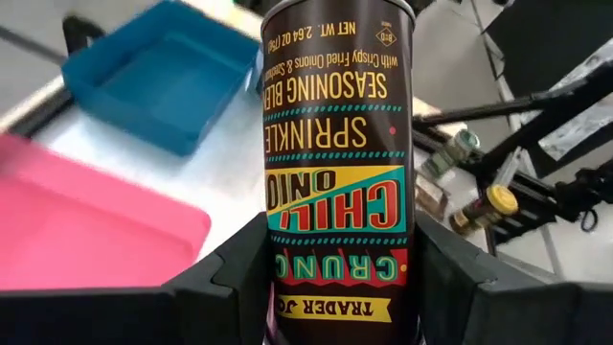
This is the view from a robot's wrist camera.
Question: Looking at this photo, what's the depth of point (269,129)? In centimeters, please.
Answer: 8.8 cm

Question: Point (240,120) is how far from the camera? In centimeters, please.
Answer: 53.1 cm

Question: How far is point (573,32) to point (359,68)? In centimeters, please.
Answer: 356.5 cm

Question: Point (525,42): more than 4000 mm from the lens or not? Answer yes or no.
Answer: no

